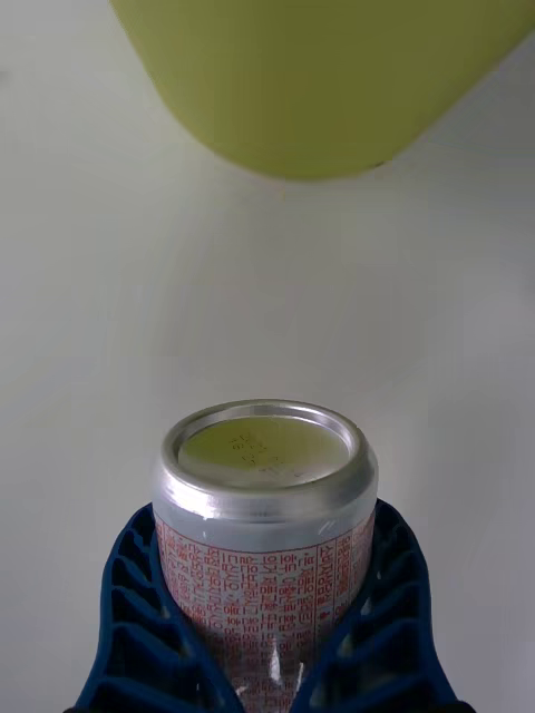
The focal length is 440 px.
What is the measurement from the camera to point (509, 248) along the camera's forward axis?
0.209 m

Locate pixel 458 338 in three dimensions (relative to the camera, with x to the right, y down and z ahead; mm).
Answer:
(92, -9, 209)

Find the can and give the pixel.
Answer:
(265, 524)

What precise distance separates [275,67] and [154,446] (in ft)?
0.520

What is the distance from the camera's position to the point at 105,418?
203mm

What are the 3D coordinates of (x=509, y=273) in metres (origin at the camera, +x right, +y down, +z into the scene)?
(0.117, -0.041, 0.209)

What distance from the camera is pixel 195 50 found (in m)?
0.121

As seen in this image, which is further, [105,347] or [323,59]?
[105,347]

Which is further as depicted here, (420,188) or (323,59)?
(420,188)

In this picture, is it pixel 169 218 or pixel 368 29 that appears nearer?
pixel 368 29

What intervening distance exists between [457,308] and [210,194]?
0.423ft

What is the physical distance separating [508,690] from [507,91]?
29.0 centimetres

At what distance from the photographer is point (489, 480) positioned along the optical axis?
0.210m

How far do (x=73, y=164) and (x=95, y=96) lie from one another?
0.033 m

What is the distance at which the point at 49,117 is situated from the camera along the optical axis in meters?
0.200

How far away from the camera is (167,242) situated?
203 mm

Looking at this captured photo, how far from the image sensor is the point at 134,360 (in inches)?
8.01

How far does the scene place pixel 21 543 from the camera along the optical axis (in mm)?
203
